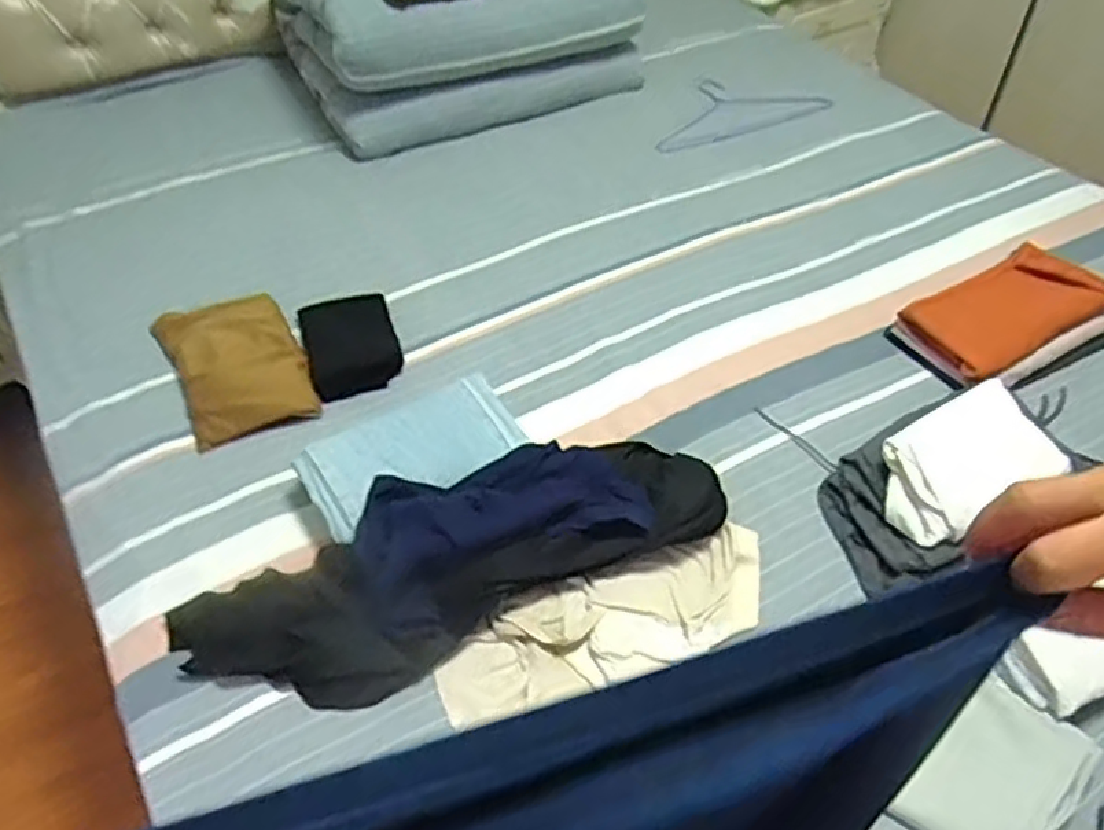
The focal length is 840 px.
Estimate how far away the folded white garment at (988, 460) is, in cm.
100.8
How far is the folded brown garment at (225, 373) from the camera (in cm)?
121.7
